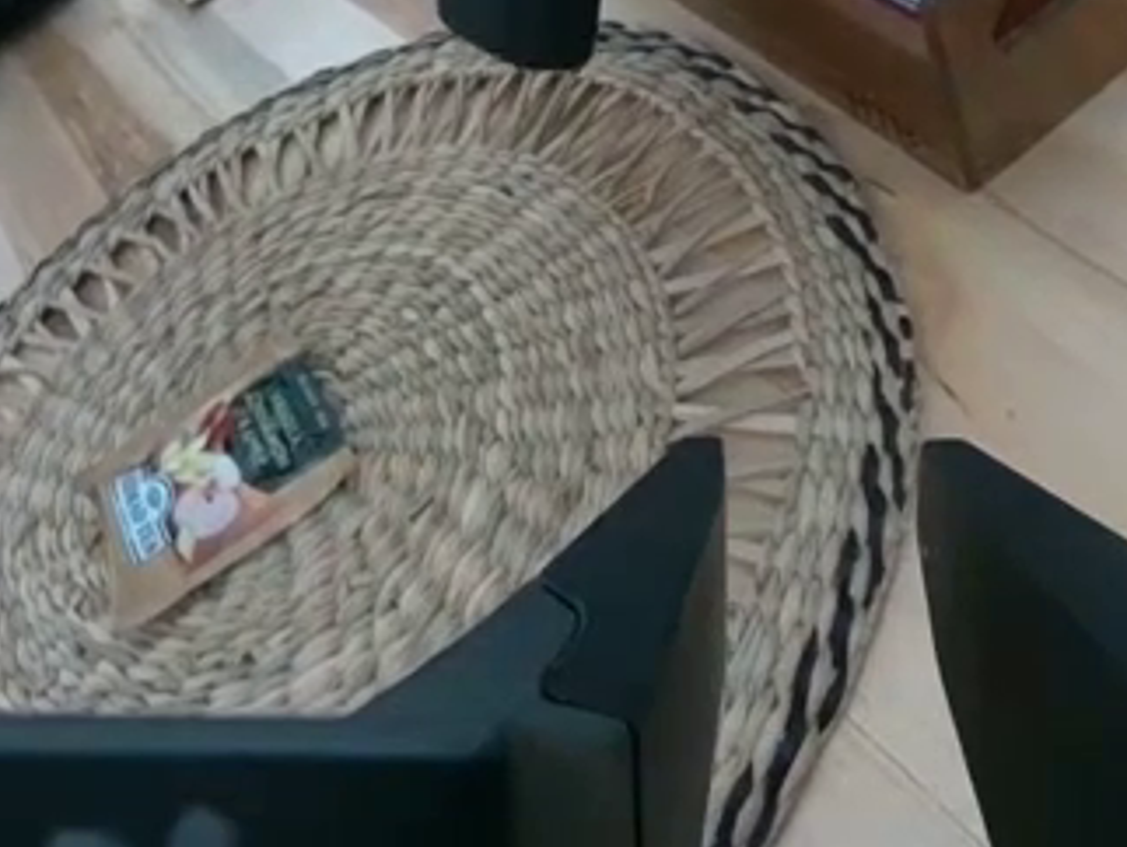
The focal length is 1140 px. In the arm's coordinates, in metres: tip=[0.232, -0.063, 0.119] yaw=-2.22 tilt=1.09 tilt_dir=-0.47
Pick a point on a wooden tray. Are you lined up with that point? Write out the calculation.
Wooden tray: pixel (995, 12)
Spot straight below the gripper: (1007, 820)
Offset right in the image ≈ 0.030 m
Offset up in the image ≈ 0.171 m
Image right, in the arm's axes = (cos(yaw), sin(yaw)) = (cos(-2.22), sin(-2.22)) = (-0.605, -0.797)
Image up, in the arm's axes = (-sin(yaw), cos(yaw)) = (0.797, -0.605)
Move = offset right × image right + offset up × image up = 0.030 × (-0.605, -0.797) + 0.171 × (0.797, -0.605) = (0.118, -0.127) m
Goal = tip + move = (0.232, -0.063) + (0.118, -0.127) = (0.350, -0.190) m
Distance to move = √(0.118² + (-0.127)²) = 0.173 m
Lined up (within 0.02 m)? 0.173 ≥ 0.02, so no
